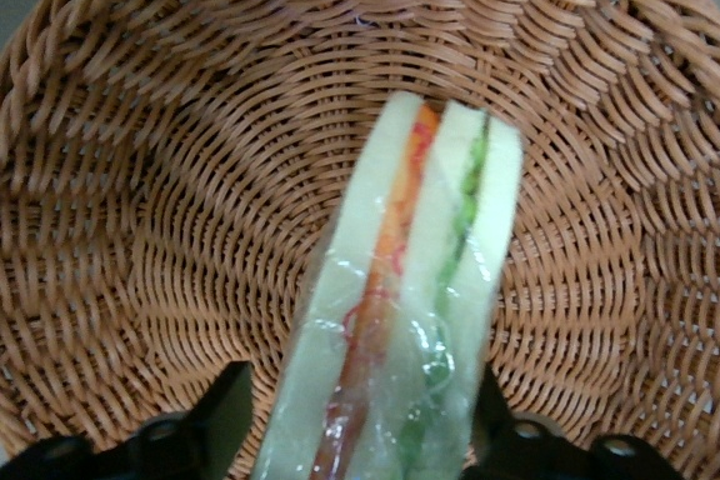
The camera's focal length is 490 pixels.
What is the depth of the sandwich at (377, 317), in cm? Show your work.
Actual size ≈ 5.2 cm
Endpoints: (308, 298), (485, 348)
Size in pixels = √((485 − 308)² + (348 − 298)²) = 184 px
Distance from the camera = focal length × actual size / size in pixels = 490 × 5.2 / 184 = 13.8 cm
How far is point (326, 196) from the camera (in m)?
0.196
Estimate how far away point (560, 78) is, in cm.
17.0
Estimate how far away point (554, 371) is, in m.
0.202
